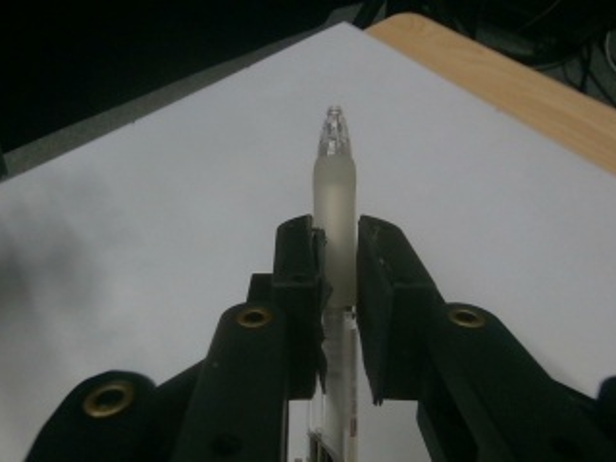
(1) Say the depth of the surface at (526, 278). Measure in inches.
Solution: 10.3 inches.
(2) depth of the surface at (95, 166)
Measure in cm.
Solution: 34.4 centimeters.
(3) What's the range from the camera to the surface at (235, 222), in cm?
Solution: 30.0 centimeters.
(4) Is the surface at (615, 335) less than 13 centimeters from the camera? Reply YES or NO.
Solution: NO.
